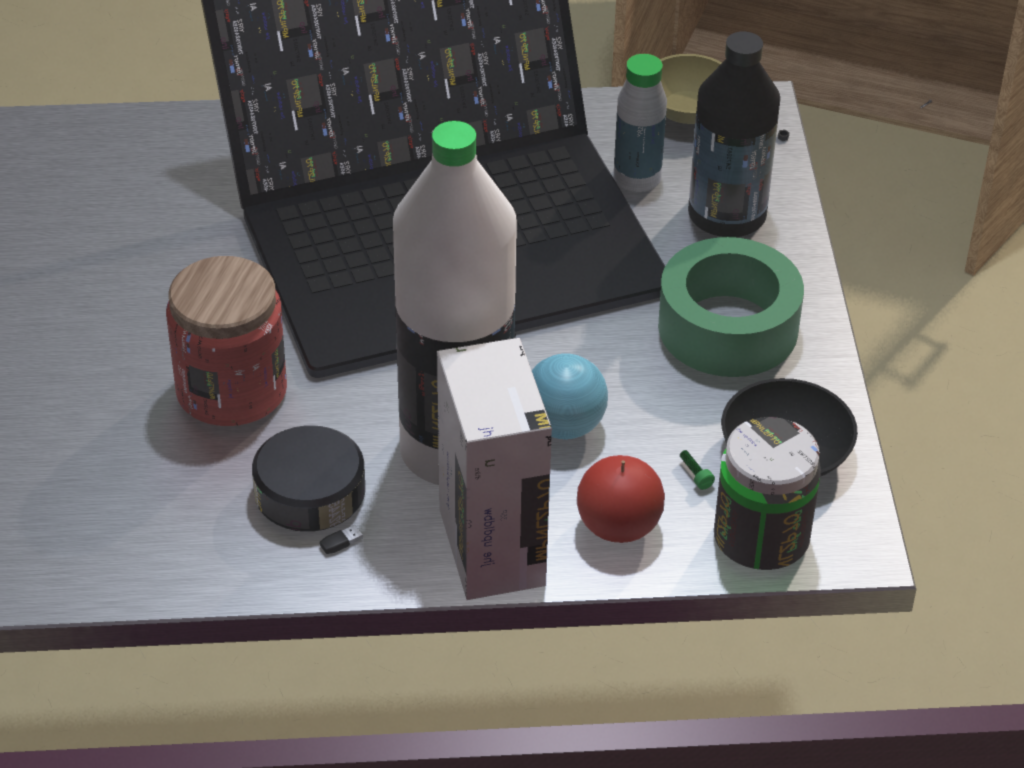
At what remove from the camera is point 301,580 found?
69.04 inches

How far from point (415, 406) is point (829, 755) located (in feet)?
1.507

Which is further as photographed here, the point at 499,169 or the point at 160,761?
the point at 499,169

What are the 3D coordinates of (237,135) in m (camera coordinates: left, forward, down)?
(0.233, 2.014, -0.211)

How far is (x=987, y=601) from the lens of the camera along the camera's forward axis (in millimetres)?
2780

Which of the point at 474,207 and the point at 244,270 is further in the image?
the point at 244,270

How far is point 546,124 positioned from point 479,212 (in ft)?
1.504

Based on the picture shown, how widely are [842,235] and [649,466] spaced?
1.529 m

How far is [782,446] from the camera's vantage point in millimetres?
1720

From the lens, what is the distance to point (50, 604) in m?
1.735

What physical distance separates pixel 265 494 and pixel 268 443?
49 mm

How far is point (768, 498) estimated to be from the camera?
1.707m

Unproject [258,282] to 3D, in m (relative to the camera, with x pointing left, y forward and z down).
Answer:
(0.194, 1.819, -0.078)

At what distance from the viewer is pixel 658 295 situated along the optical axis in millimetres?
1970

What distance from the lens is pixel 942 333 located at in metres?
3.100

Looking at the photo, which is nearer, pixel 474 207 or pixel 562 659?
pixel 474 207

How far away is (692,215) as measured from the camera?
2.040m
